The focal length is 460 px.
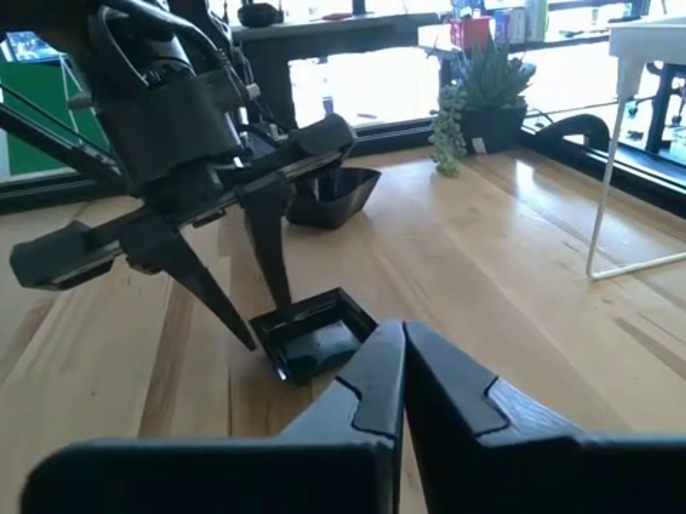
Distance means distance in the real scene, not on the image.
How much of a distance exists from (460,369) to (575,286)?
0.870 feet

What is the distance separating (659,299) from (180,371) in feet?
0.976

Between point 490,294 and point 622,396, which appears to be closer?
point 622,396

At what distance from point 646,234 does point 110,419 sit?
391 mm

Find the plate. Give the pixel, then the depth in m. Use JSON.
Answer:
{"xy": [313, 339], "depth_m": 0.275}

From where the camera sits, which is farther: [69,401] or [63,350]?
[63,350]

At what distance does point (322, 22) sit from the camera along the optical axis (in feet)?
3.233

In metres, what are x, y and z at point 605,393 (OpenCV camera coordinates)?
(0.130, 0.068, 0.222)

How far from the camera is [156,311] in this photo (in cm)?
33.7

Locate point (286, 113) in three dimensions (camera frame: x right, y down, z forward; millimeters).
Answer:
(-124, -319, 1029)

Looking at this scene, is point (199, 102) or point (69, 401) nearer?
point (199, 102)

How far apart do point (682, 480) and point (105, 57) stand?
0.780ft

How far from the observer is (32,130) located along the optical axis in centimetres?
53.9

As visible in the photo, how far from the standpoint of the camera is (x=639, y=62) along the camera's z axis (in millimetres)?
226

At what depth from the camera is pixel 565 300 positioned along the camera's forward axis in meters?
0.292

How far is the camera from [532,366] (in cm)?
24.5

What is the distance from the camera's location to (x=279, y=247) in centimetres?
26.0

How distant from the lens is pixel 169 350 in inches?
11.60
